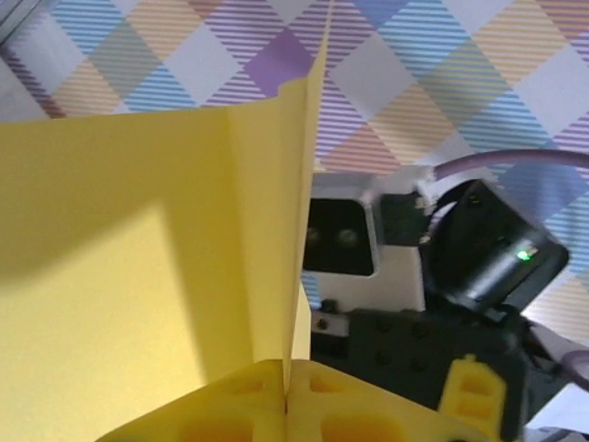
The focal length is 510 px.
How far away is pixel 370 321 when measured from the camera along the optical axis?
0.755ft

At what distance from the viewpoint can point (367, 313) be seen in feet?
0.763

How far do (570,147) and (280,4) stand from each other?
0.437 m

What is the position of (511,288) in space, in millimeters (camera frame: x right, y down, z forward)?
(118, 36, 280)

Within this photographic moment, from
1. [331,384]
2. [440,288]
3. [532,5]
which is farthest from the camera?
[532,5]

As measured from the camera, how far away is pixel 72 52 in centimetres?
76.4

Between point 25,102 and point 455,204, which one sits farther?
point 25,102

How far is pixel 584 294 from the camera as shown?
0.692 metres

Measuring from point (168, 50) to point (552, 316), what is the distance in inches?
26.21

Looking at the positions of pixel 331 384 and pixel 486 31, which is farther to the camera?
pixel 486 31

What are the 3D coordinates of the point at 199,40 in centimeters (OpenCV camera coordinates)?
(-14.1, -26.6, 73.0)

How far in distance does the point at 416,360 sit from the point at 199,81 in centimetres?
61.8

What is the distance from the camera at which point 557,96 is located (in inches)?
25.70

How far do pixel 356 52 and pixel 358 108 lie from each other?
0.077m

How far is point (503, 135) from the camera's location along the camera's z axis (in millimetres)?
675

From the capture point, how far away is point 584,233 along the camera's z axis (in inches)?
26.59

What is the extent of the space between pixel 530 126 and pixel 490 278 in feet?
1.545

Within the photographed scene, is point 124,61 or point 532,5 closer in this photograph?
point 532,5

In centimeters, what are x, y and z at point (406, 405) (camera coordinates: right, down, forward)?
(1.6, 2.7, 7.5)

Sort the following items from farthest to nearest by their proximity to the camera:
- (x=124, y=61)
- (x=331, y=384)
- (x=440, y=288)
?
(x=124, y=61) > (x=440, y=288) > (x=331, y=384)

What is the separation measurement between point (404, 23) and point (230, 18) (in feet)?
0.808

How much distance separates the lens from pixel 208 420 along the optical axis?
2.85 inches

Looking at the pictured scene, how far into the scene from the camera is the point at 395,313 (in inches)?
9.16
